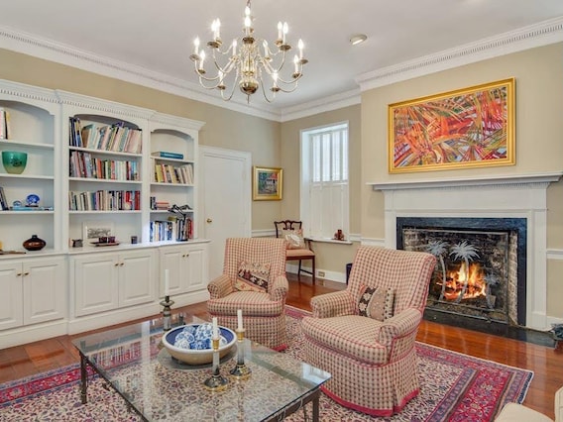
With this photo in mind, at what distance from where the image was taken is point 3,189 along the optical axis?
324 centimetres

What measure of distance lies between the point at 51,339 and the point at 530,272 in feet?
15.5

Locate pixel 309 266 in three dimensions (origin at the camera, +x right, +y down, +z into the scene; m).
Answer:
(0.48, 0.96, 5.85)

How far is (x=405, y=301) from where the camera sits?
2.38 metres

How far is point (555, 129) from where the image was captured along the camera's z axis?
335cm

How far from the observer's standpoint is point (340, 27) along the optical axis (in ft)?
10.9

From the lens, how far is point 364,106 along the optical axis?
15.4 ft

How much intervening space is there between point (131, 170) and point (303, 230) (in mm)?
3096

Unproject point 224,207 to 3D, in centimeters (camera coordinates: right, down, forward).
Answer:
(-90, -6, 534)

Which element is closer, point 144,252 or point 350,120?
point 144,252

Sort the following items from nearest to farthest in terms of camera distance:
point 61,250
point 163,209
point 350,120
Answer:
point 61,250 → point 163,209 → point 350,120

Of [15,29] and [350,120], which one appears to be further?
[350,120]

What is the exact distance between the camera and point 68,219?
3.56 meters

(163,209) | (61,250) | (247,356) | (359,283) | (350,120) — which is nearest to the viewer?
(247,356)

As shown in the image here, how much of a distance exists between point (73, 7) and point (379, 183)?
368 cm

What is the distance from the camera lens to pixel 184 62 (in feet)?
13.3

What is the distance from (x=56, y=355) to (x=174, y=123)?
2872 millimetres

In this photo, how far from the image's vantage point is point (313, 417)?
1.64 meters

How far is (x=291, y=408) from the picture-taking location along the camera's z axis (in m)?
1.51

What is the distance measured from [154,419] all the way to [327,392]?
1.23 m

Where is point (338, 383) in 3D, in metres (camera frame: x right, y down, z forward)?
(0.35, 1.08, 2.15)

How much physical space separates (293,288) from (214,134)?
262 centimetres

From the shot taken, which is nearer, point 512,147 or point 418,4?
point 418,4
